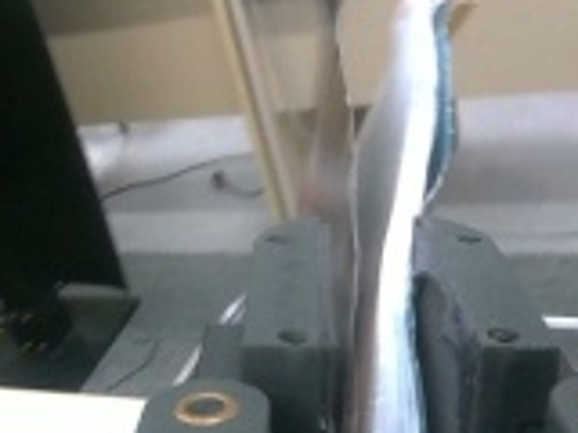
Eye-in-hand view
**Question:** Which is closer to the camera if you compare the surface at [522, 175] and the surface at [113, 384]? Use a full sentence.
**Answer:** Between the surface at [522, 175] and the surface at [113, 384], the one that comes first in depth is the surface at [113, 384].

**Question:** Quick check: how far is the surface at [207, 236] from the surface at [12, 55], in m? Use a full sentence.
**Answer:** The Euclidean distance from the surface at [207, 236] to the surface at [12, 55] measures 0.73 metres.

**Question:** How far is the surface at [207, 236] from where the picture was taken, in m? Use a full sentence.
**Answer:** The camera is separated from the surface at [207, 236] by 1.92 metres.

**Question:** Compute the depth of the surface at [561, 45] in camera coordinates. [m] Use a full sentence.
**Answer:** As far as I can tell, the surface at [561, 45] is 1.41 metres from the camera.

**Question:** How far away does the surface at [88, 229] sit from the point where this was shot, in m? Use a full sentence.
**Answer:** The surface at [88, 229] appears at a camera distance of 1.49 metres.

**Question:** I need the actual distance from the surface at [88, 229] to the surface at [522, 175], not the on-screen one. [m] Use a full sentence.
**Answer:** The 3D distance between the surface at [88, 229] and the surface at [522, 175] comes to 1.01 metres.

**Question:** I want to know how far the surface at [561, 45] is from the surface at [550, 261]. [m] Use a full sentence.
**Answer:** distance from the surface at [561, 45] to the surface at [550, 261] is roughly 0.43 metres

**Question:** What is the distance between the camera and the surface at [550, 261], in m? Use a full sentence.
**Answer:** The camera's distance to the surface at [550, 261] comes out to 1.56 metres.

